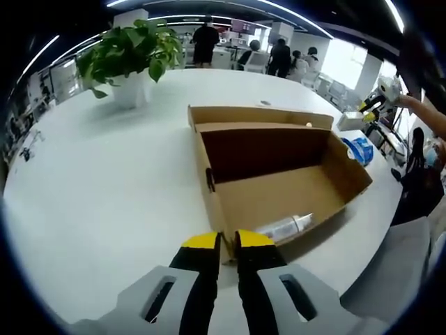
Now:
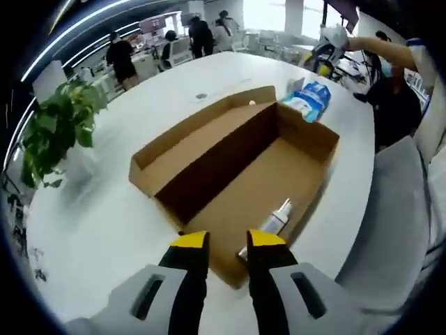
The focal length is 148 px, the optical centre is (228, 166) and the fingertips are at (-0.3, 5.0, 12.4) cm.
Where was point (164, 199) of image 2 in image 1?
[207, 144]
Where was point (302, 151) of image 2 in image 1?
[333, 185]
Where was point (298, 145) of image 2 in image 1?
[332, 178]
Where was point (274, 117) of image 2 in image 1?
[323, 144]
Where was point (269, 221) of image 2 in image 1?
[287, 223]
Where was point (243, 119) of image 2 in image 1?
[297, 127]
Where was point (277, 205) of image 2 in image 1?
[299, 213]
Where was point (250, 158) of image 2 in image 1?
[288, 166]
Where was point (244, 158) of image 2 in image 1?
[284, 163]
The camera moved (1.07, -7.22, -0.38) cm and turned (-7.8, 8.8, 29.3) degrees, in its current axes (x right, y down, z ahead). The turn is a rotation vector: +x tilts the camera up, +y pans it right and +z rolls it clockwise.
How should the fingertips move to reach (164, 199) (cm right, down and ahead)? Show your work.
Match in image 1: (207, 144)
Lens distortion: small
Without the rotation = (207, 144) rotated by (7.8, -8.8, -29.3) degrees = (169, 143)
Parallax in y = 143 - 199 = -56 px
Pixels from centre = 143 - 166 = -23 px
Depth = (focal length × move down - pixels from centre × move ahead) / parallax = (148 × (-7.22) - (-23) × (-0.38)) / (-56) = (-1068.56 - 8.74) / (-56) = -1077.3 / (-56) = 19.2 cm
Right of the camera ≈ -9.1 cm
Down from the camera ≈ 4.7 cm
From the fingertips = (right, down, depth) - fingertips = (-9.1, 4.7, 19.2) - (-0.3, 5.0, 12.4) = (-8.8, -0.3, 6.8) cm
Would the fingertips close on that exact spot? no
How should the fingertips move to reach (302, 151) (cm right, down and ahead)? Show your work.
Match in image 1: (333, 185)
Lens distortion: too large to triangulate
Depth ≈ 30.6 cm
Right of the camera ≈ 16.8 cm
Down from the camera ≈ -3.3 cm
From the fingertips = (right, down, depth) - fingertips = (16.8, -3.3, 30.6) - (-0.3, 5.0, 12.4) = (17.1, -8.3, 18.2) cm
Would the fingertips close on that exact spot? no
